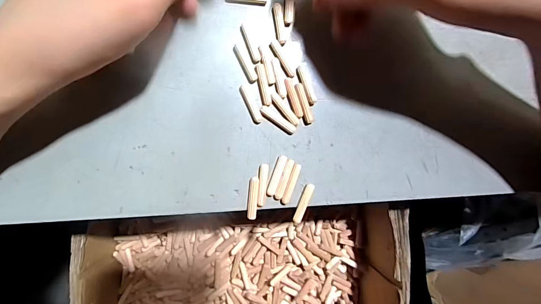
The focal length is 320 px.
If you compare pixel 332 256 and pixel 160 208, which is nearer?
pixel 160 208

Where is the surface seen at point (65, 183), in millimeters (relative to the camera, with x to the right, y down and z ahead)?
(-141, 22, 209)

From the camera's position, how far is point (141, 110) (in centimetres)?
21.5

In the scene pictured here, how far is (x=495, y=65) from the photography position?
0.262 metres

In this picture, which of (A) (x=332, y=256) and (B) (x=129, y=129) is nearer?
(B) (x=129, y=129)

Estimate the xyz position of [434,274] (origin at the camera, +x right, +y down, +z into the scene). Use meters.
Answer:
(0.327, 0.245, 0.711)

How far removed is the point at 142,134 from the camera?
0.712 feet

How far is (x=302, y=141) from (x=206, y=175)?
0.243ft

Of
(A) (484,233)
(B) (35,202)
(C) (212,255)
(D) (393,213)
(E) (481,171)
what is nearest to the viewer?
(B) (35,202)

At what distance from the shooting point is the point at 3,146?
18.6 centimetres

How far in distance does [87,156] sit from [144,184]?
4.4 cm

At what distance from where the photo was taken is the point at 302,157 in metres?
0.240

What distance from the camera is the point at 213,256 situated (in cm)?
34.0

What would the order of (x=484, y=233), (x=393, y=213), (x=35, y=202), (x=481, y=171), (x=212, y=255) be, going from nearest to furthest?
1. (x=35, y=202)
2. (x=481, y=171)
3. (x=393, y=213)
4. (x=212, y=255)
5. (x=484, y=233)

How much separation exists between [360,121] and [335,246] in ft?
0.578

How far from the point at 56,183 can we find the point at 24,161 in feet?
0.087

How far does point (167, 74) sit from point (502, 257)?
0.683 meters

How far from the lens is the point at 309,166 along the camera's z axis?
24.1cm

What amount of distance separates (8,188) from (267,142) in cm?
18.1

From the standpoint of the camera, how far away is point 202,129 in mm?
226

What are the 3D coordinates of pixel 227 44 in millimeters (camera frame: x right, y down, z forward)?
(-32, -78, 226)

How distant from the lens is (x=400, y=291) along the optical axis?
311 mm

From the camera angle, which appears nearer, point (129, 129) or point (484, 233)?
point (129, 129)
